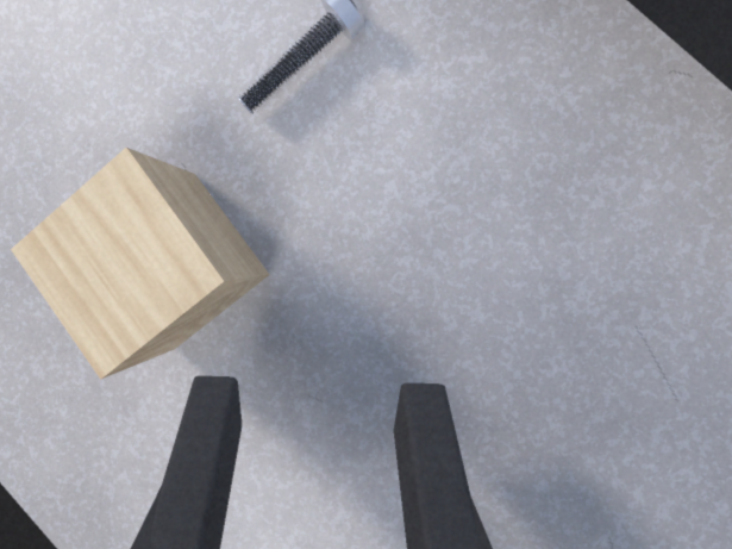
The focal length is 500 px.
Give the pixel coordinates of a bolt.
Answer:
[310, 44]

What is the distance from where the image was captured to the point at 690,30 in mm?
115

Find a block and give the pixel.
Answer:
(137, 261)

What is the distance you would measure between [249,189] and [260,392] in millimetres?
54

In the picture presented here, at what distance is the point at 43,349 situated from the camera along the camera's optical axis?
0.137 m

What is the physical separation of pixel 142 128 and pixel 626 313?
0.131 metres

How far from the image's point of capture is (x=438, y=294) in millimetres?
128

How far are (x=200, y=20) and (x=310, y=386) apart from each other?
0.101 meters

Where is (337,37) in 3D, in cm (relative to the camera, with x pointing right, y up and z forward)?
(-0.8, 6.0, 12.7)

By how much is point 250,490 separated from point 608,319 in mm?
100

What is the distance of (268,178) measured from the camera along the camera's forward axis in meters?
0.130

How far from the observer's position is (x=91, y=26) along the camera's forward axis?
13.2 cm

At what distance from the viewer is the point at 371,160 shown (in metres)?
0.128

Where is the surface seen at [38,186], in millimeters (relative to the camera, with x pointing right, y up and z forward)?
(-93, 25, 135)

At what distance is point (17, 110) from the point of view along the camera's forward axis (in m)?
0.135

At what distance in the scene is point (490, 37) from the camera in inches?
4.90
